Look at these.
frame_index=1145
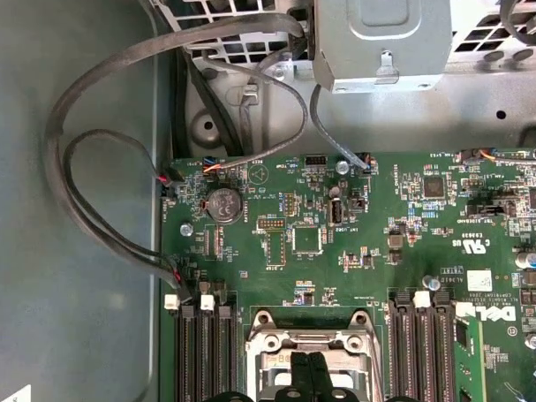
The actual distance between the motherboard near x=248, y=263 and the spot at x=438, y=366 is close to 11.9 centimetres.
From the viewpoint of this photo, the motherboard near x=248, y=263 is 20.9 centimetres away.
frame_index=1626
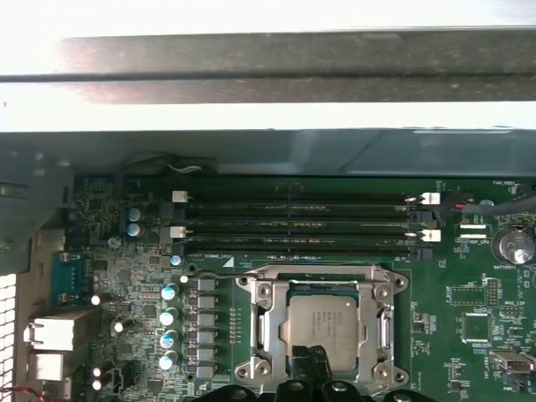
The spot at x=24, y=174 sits 14.9 centimetres from the camera.
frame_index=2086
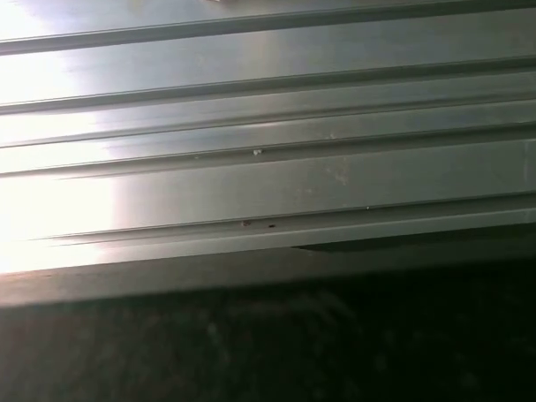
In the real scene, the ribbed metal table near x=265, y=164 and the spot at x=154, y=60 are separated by 9.1 centimetres, point to point.
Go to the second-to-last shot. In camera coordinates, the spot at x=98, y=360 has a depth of 21.5 centimetres.
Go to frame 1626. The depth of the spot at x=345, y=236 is 21.1 centimetres.
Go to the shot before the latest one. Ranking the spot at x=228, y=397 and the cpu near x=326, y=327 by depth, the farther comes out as the cpu near x=326, y=327.
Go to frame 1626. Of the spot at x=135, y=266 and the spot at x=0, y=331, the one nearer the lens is the spot at x=0, y=331.
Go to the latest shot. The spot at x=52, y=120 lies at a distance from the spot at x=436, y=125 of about 22.5 centimetres.
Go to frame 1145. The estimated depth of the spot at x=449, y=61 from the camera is 22.3 centimetres.
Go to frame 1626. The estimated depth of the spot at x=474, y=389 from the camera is 20.6 centimetres.
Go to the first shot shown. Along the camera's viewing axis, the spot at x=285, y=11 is 17.0 centimetres out.
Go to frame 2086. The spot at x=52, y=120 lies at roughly 20.3 centimetres from the camera.
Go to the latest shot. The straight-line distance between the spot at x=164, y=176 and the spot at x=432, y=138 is 15.7 centimetres.
